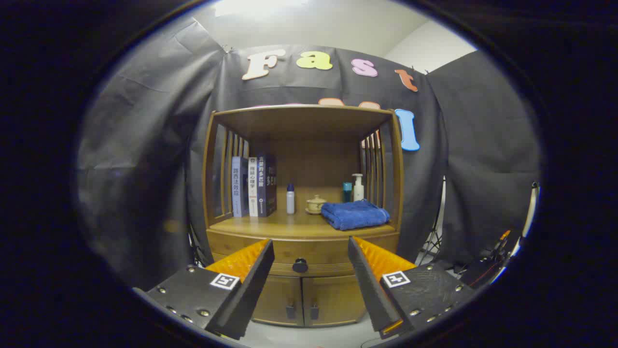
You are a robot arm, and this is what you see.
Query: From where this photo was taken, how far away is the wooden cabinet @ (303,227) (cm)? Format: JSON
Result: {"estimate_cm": 44}
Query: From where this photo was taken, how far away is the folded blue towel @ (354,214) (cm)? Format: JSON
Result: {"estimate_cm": 42}
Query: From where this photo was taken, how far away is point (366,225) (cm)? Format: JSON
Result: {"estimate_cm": 41}
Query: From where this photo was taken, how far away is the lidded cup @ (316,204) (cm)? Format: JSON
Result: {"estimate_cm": 60}
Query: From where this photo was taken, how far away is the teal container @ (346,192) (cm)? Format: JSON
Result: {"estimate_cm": 65}
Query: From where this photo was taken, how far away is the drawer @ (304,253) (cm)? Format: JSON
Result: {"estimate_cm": 35}
